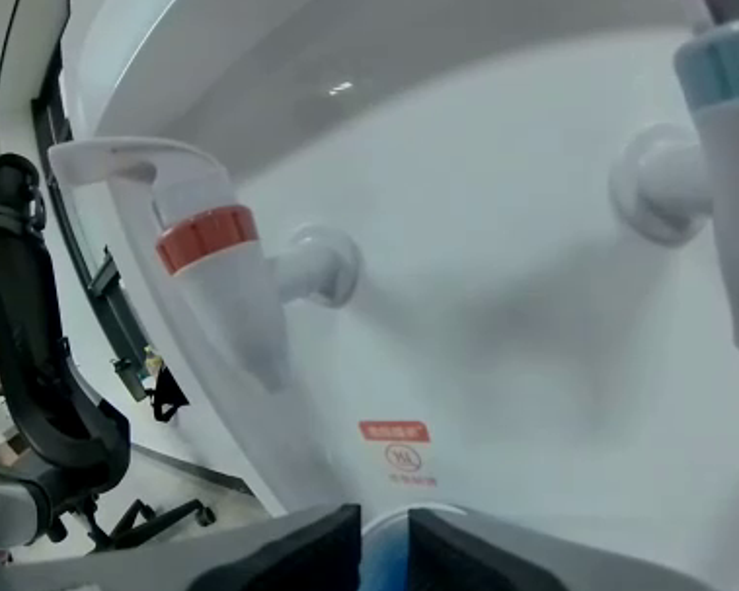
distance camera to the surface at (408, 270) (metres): 0.09
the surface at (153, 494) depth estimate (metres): 0.96
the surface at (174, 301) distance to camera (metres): 0.12
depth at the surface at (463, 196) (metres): 0.08
